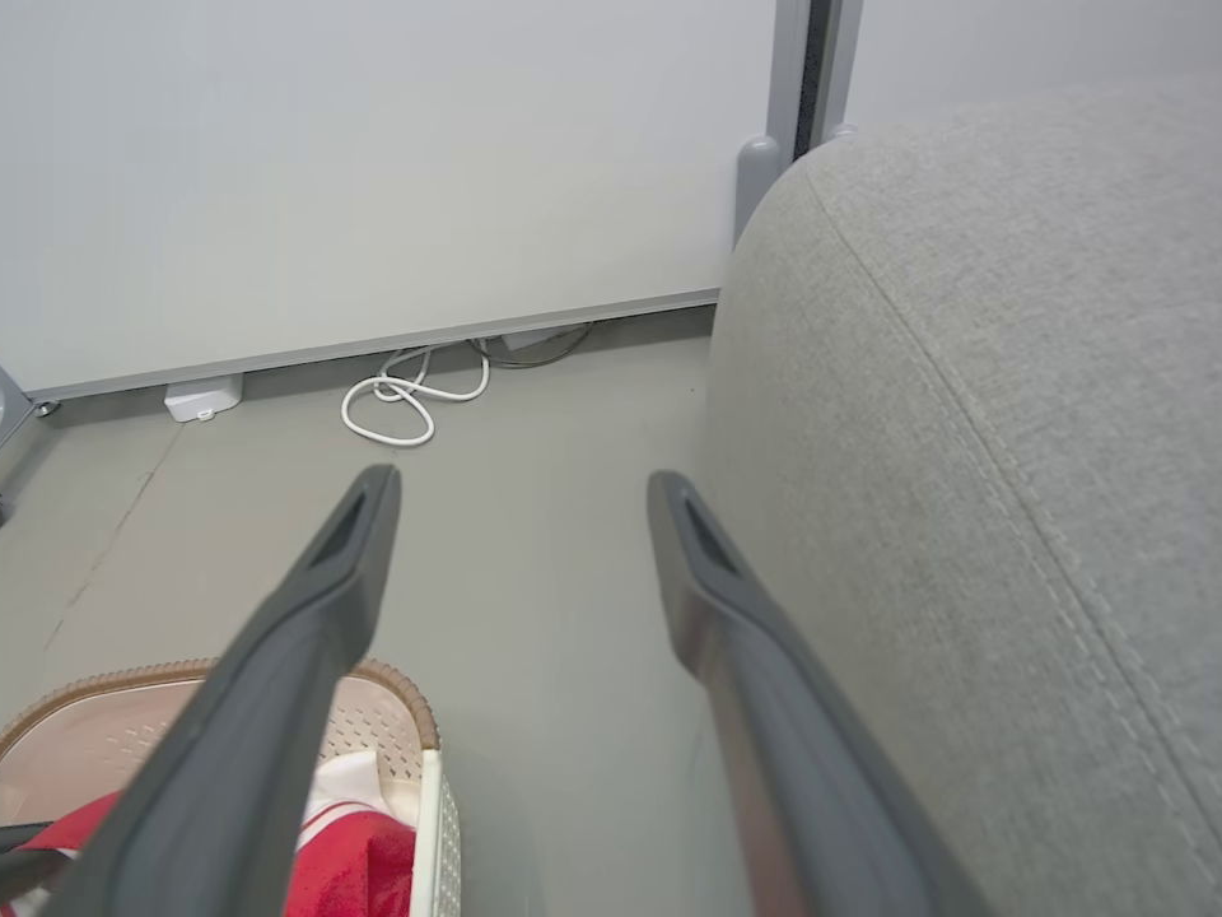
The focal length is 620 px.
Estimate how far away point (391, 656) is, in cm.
53.9
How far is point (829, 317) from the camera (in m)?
0.263
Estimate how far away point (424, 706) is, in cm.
33.5
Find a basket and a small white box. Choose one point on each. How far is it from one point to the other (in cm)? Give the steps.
Basket: at (70, 749), depth ≈ 38.8 cm
Small white box: at (195, 399), depth ≈ 82.2 cm
Offset in the image plane ≈ 30.1 cm
Depth offset = 82.2 - 38.8 = 43.4 cm
Distance = √(offset in the image plane² + depth offset²) = √(30.1² + 43.4²) = 52.8 cm
